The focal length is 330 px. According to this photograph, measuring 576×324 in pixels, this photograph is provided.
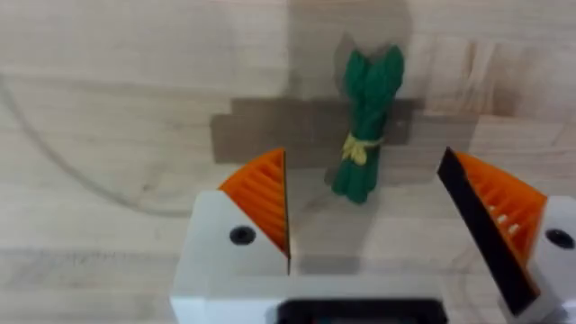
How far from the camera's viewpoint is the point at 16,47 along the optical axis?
151mm

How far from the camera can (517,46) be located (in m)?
0.159

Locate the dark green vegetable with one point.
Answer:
(365,121)

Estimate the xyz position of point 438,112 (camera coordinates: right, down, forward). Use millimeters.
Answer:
(81, -28, 174)

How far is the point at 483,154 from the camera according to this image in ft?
0.615

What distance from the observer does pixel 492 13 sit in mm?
151

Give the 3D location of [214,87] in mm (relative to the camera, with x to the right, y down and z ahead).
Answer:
(-35, -39, 164)

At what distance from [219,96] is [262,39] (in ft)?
0.117

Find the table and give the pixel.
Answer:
(109, 81)

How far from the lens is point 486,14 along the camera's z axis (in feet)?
0.496

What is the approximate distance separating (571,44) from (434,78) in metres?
0.066

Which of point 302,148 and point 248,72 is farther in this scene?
point 302,148

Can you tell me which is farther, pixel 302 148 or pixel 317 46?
pixel 302 148

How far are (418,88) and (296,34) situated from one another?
0.068 meters

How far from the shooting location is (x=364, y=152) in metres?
0.170

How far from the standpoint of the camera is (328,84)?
16.4 cm

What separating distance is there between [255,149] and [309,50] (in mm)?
60

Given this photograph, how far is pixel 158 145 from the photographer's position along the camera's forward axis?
178 millimetres
